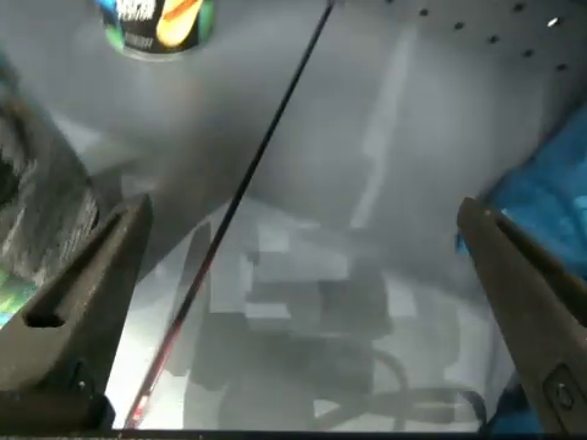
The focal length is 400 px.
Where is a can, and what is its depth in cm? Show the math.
Location: (154, 28)
Edges: (105, 29), (210, 29)
Apparent span = 210 - 105 = 105 px
True span ~ 6.2 cm
Distance from the camera = focal length * true span / apparent span = 400 * 6.2 / 105 = 23.6 cm
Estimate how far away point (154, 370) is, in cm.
17.0
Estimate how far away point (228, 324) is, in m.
0.182
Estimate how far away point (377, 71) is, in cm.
26.4
